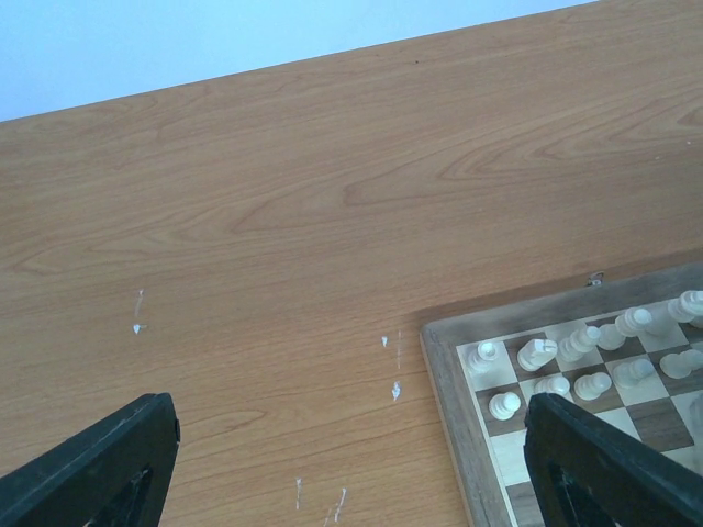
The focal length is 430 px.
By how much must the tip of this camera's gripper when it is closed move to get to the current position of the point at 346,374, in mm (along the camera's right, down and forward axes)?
(-1, 49, 231)

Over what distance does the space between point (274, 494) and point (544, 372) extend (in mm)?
204

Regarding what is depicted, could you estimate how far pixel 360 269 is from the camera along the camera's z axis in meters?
0.364

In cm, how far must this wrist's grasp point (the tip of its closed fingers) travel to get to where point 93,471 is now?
5.0

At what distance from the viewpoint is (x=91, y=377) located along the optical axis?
341 mm

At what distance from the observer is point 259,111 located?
456 mm

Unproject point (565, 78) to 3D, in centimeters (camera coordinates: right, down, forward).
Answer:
(22.6, -19.5, 44.2)

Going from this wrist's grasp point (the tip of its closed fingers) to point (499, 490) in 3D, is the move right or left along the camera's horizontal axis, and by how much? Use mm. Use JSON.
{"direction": "right", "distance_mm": 93}

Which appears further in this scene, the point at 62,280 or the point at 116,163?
the point at 116,163

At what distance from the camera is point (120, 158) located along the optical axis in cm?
44.3

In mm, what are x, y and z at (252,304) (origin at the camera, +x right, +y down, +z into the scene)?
(-79, 33, 358)

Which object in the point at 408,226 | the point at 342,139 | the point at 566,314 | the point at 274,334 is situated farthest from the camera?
the point at 342,139

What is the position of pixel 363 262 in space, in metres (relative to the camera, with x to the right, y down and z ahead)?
(0.013, -0.002, 0.367)

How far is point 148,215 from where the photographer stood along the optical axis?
407mm

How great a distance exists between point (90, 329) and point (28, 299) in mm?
74

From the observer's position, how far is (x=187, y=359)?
34.2 cm

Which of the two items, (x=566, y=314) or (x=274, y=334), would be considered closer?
(x=566, y=314)

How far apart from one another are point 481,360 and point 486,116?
26.0cm

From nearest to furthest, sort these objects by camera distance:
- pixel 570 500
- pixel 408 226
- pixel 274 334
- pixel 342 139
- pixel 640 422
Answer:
pixel 570 500 < pixel 640 422 < pixel 274 334 < pixel 408 226 < pixel 342 139

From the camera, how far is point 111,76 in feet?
1.511

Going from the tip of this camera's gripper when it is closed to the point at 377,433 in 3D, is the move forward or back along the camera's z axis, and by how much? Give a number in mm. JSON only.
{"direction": "forward", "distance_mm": 212}

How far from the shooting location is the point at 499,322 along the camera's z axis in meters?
0.311

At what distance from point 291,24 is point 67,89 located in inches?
10.07

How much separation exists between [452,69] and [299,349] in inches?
13.32

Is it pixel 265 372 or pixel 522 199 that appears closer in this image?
pixel 265 372

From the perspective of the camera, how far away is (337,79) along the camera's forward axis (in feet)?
1.533

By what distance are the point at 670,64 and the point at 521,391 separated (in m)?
0.394
